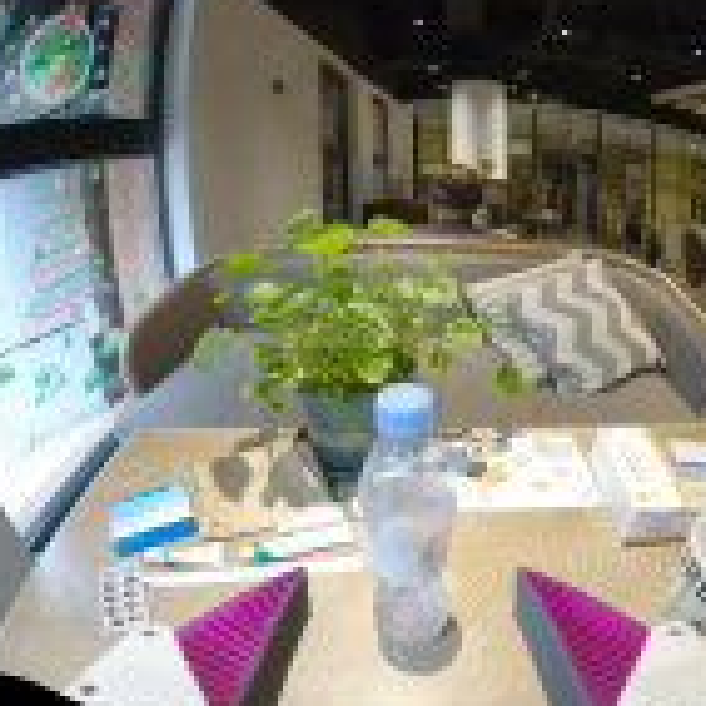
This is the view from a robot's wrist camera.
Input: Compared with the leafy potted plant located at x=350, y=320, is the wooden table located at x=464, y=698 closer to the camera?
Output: Yes
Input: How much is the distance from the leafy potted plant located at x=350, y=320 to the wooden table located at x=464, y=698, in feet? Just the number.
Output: 1.2
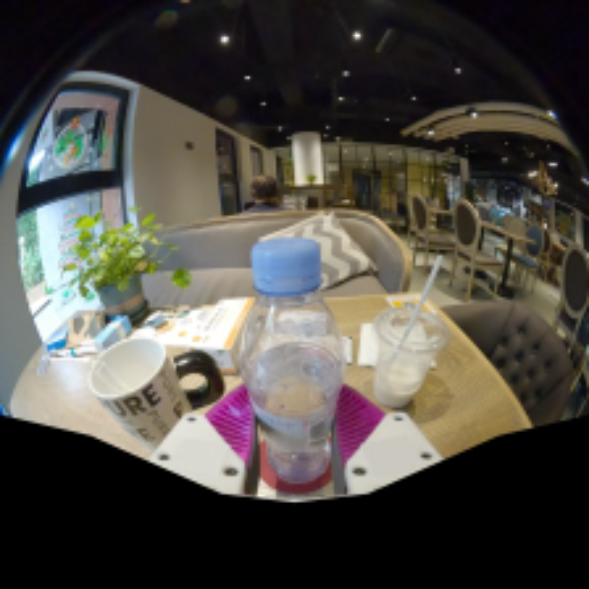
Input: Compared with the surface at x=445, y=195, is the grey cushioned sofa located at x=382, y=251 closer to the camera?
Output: Yes
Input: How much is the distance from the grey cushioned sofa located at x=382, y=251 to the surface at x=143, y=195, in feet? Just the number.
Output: 6.4
